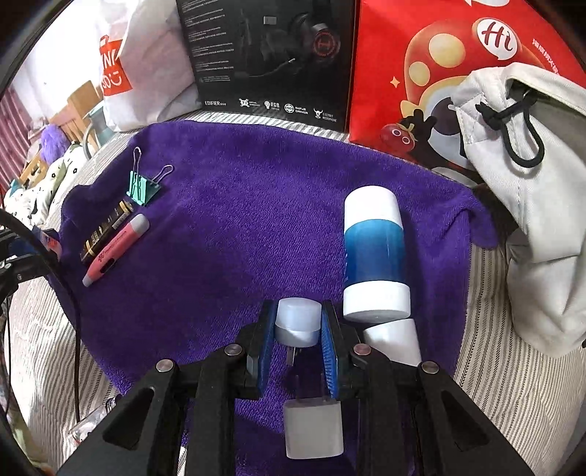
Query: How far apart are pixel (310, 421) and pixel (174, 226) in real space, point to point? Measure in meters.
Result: 0.165
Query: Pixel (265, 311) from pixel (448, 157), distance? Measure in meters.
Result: 0.194
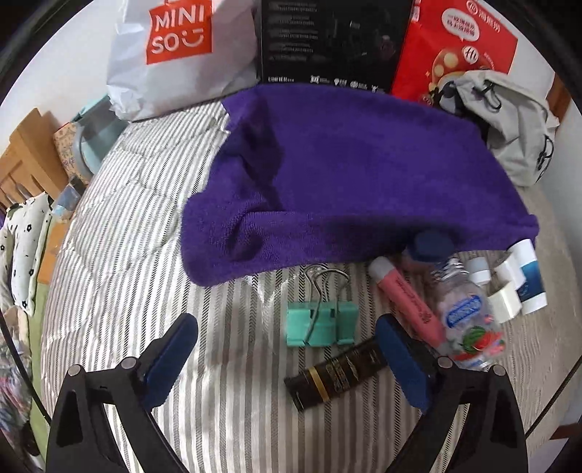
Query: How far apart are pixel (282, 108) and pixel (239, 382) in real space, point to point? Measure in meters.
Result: 0.269
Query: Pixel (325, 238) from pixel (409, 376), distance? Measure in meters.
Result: 0.090
